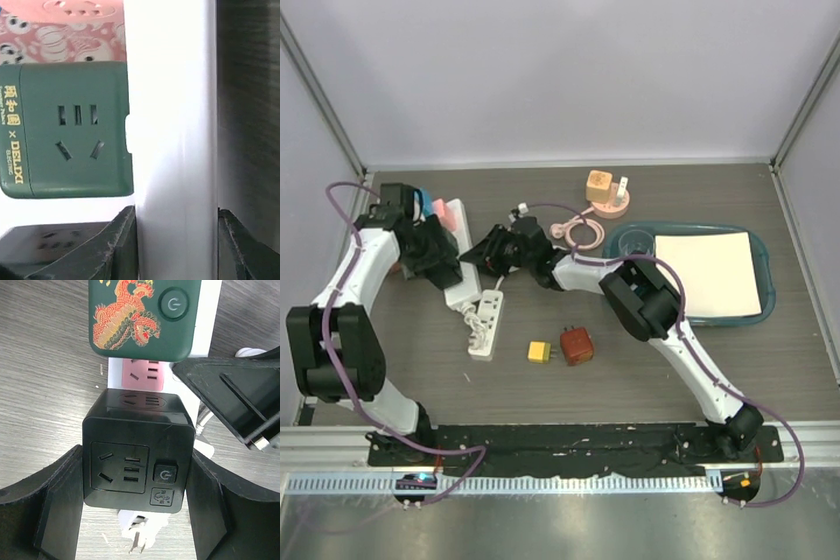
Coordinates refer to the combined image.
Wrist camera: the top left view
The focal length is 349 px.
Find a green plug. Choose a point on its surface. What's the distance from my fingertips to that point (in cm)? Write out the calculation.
Where the fingertips would meet: at (180, 215), depth ≈ 14.9 cm
Green plug: at (61, 130), depth ≈ 14.6 cm
Ahead = object depth - fingertip depth = 14.6 - 14.9 = -0.3 cm
Right of the fingertips ≈ -5.0 cm
Down from the fingertips ≈ -3.6 cm
Distance = sqrt(ahead^2 + right^2 + down^2) = sqrt((-0.3)^2 + (-5.0)^2 + (-3.6)^2) = 6.2 cm
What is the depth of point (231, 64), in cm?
16.5
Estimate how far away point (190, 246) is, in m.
0.124
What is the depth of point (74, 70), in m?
0.142
